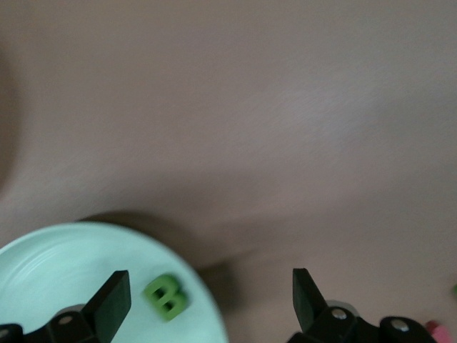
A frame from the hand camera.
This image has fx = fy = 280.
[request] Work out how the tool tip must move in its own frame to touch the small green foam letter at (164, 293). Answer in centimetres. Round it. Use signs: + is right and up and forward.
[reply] [-4, -4, 4]
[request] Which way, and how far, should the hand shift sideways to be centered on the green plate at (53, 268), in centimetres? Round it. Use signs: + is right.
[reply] -13
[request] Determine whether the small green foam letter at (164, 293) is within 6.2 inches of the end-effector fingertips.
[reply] yes
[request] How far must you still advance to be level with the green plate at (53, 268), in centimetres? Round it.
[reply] 5
